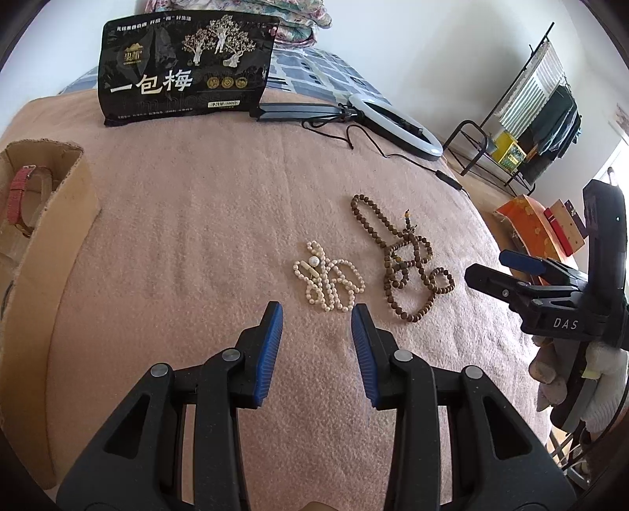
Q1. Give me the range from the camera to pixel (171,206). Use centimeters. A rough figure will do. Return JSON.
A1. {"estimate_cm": 18}

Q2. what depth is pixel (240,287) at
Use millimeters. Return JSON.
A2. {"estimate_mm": 165}

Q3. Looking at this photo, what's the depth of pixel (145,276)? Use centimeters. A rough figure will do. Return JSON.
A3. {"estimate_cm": 14}

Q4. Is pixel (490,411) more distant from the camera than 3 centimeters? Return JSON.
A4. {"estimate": true}

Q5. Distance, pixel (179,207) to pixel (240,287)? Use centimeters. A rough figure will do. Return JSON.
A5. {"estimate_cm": 9}

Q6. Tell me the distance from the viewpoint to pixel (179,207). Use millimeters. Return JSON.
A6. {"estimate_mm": 182}

